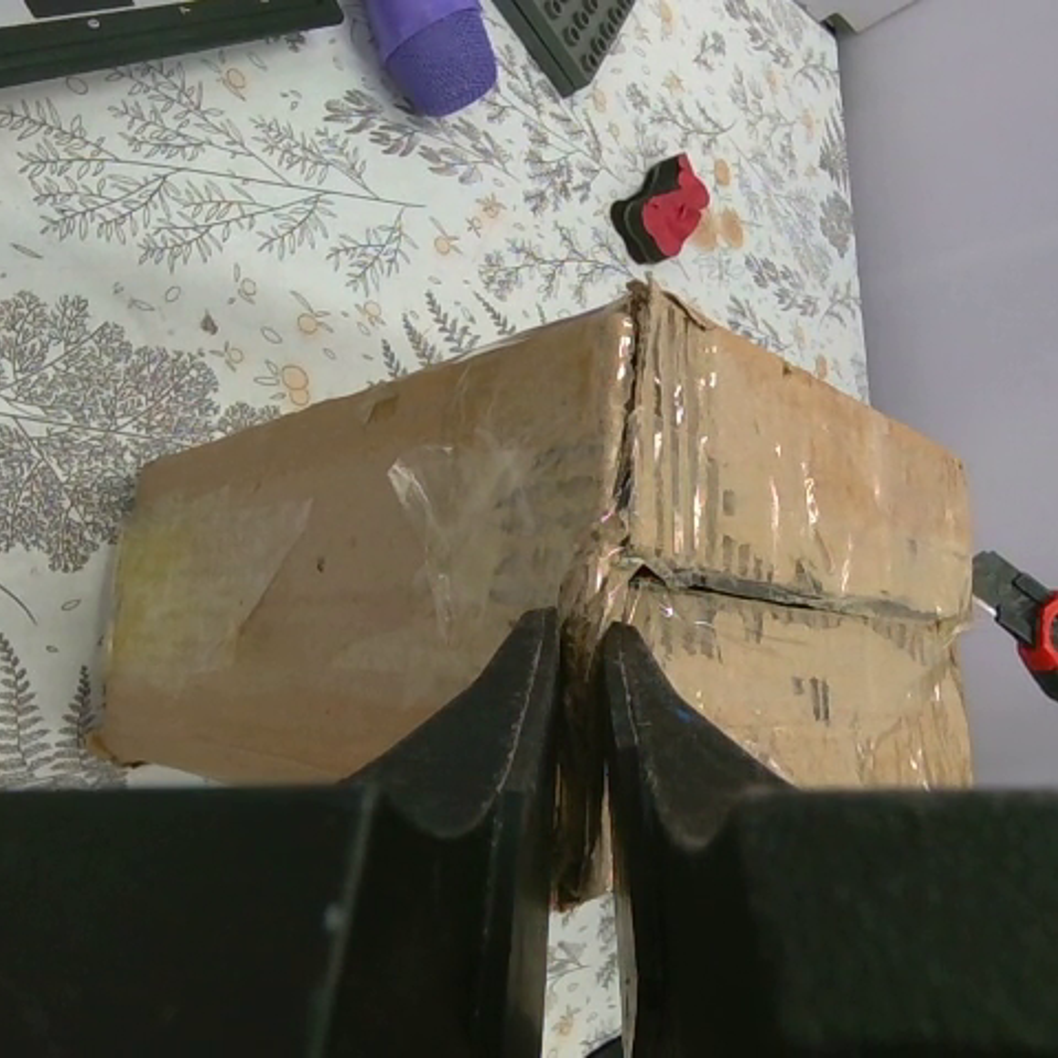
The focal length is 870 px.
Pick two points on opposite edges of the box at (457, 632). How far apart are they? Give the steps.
Actual size: about 26.8 cm
Endpoints: (101, 734), (964, 487)
Size in the image = sqrt((964 - 101)^2 + (734 - 487)^2) = 898 px
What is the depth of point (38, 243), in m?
0.28
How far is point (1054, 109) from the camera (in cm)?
69.6
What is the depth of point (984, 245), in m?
0.73
